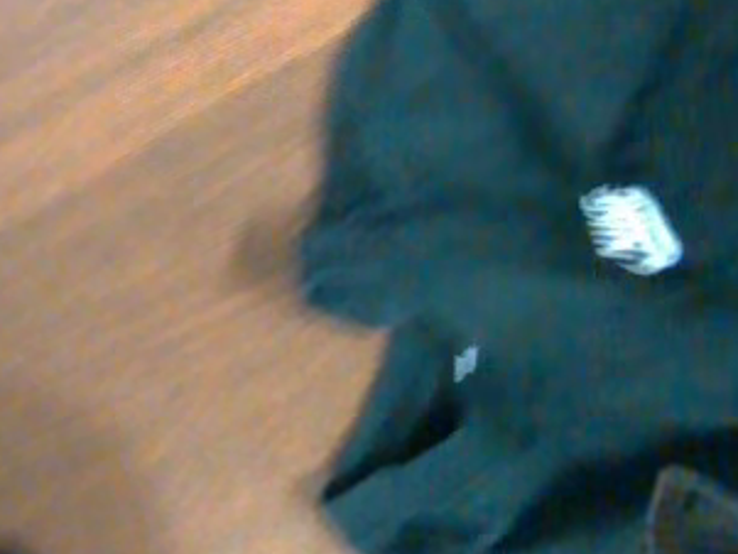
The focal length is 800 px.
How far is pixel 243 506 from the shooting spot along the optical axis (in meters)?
0.330

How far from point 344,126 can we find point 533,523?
0.177 metres

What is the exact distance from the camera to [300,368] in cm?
33.5

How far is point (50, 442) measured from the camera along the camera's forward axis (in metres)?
0.341

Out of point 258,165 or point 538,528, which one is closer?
point 538,528

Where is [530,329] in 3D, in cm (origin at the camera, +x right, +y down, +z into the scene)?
(6.3, 2.0, 32.8)

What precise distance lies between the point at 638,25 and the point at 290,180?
15.8 centimetres

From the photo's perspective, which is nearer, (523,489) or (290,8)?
(523,489)

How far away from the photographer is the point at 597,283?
32.7cm

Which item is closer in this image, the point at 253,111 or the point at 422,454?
the point at 422,454

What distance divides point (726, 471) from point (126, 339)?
0.244 metres

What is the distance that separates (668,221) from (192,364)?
0.202 metres

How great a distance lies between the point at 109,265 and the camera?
348 mm

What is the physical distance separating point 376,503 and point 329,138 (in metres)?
0.153

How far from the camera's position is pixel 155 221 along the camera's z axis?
34.8 centimetres

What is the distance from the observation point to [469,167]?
0.336m

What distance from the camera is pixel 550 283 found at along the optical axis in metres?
0.329

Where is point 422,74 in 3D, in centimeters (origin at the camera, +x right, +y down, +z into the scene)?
(2.2, -8.7, 34.3)

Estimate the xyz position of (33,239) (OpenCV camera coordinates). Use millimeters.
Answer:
(-156, -17, 353)

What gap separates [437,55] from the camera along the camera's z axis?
0.344 m

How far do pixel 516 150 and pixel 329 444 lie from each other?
5.63 inches
